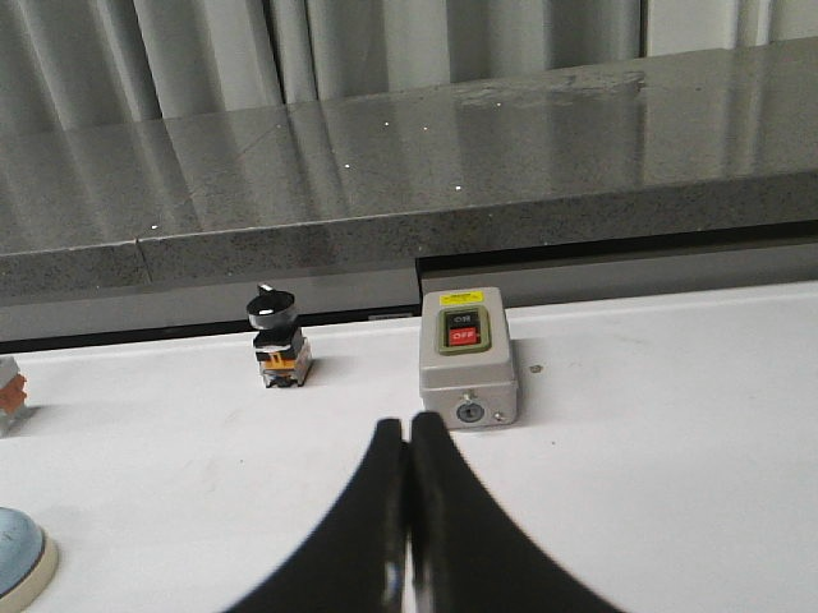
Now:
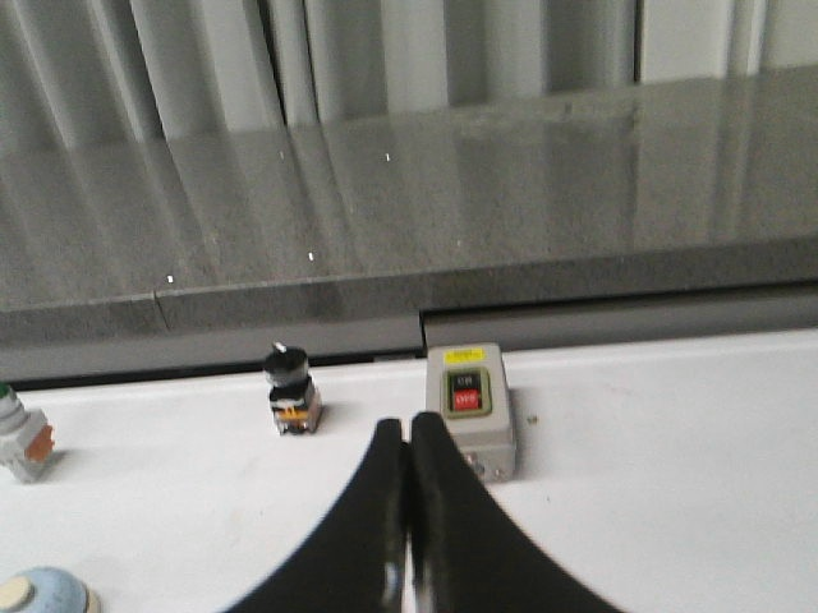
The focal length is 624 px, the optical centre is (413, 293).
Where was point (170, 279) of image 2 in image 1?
[154, 227]
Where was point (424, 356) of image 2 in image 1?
[421, 308]
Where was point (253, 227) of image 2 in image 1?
[244, 184]
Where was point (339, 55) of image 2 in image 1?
[338, 30]
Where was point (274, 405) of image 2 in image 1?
[258, 351]
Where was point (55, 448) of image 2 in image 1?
[28, 403]
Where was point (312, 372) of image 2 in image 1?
[302, 327]
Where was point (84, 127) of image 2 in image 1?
[80, 106]
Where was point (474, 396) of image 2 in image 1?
[472, 333]
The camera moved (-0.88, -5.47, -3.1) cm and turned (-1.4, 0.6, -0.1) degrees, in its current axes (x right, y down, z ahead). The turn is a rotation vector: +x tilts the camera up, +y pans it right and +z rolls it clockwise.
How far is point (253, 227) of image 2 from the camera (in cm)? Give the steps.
Match in image 1: (244, 184)
Lens distortion: small
Without the rotation = (244, 184) rotated by (1.4, -0.6, 0.1) degrees = (236, 168)
Parallax in y = 168 − 227 = -59 px
Pixels from centre = 168 − 293 = -125 px
Depth = (focal length × move down − pixels from centre × move ahead) ÷ parallax = (624 × (-5.47) − (-125) × (-3.1)) ÷ (-59) = (-3413.28 − 387.5) ÷ (-59) = -3800.78 ÷ (-59) = 64.4 cm
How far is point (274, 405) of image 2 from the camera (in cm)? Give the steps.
Match in image 1: (258, 351)
Lens distortion: small
Without the rotation = (258, 351) rotated by (1.4, -0.6, 0.1) degrees = (251, 336)
Parallax in y = 336 − 405 = -69 px
Pixels from centre = 336 − 293 = 43 px
Depth = (focal length × move down − pixels from centre × move ahead) ÷ parallax = (624 × (-5.47) − 43 × (-3.1)) ÷ (-69) = (-3413.28 − (-133.3)) ÷ (-69) = -3279.98 ÷ (-69) = 47.5 cm
